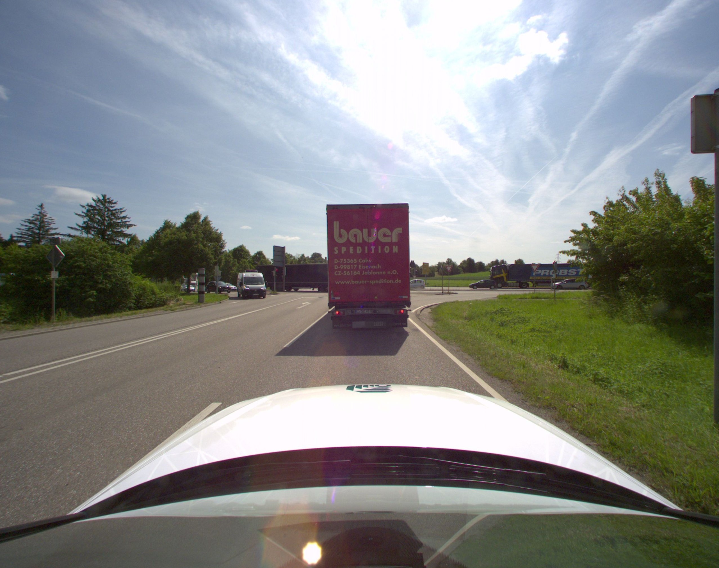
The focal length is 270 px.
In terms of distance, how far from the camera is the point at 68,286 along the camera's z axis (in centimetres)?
1473

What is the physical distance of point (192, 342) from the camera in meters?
7.16

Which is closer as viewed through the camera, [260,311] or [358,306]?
[358,306]

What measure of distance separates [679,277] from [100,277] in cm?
2493

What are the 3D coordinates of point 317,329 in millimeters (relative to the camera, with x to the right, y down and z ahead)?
(-1365, 1459, 8822)

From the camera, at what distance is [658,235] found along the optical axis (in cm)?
725

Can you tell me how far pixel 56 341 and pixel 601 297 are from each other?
706 inches

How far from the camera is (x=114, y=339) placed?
25.2 ft

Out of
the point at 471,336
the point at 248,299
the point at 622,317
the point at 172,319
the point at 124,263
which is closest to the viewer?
the point at 471,336

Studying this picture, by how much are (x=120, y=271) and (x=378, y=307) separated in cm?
1693

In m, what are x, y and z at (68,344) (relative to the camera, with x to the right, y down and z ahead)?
(-7.49, 1.53, 7.18)

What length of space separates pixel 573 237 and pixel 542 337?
8817mm

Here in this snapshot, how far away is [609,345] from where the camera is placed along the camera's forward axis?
21.4 feet

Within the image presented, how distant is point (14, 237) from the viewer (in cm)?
4681

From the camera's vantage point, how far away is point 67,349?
21.9 feet

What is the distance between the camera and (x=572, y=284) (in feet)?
126

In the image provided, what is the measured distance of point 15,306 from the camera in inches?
535

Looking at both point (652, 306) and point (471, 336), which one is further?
point (652, 306)

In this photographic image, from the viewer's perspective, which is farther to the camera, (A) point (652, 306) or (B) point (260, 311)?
(B) point (260, 311)

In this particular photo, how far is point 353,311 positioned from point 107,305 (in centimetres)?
1558

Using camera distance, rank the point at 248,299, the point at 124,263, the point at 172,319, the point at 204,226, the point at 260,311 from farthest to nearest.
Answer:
the point at 204,226, the point at 248,299, the point at 124,263, the point at 260,311, the point at 172,319

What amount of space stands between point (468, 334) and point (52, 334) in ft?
40.9

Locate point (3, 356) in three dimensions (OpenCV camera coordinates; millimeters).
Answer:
(-7666, 1542, 6038)
